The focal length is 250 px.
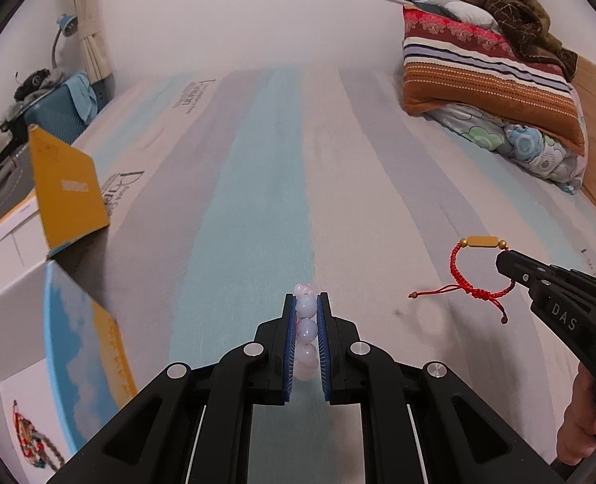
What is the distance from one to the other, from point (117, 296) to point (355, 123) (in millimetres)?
609

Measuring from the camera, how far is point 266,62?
0.840 m

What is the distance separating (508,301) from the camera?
0.235 meters

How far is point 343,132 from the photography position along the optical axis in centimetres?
52.3

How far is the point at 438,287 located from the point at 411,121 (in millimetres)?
584

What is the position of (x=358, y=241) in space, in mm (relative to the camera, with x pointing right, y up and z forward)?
(75, 1, 300)

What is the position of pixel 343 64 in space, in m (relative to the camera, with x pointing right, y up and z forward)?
(0.189, 0.764, 0.852)

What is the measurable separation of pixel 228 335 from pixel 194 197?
23.2 cm

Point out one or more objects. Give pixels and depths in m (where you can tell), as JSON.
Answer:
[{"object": "striped bedsheet", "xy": [266, 161], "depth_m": 0.430}, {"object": "pink bead bracelet", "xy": [306, 330]}]

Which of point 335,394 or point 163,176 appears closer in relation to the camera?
point 335,394

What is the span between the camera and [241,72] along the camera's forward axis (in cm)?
81.1

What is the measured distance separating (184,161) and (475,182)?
61.0 centimetres

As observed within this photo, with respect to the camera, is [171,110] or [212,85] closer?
[171,110]

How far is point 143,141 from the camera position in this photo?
52.0cm

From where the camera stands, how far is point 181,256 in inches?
11.00

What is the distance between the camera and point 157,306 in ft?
0.761

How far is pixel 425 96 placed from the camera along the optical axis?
1.942 feet

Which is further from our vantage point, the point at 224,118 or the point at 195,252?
the point at 224,118
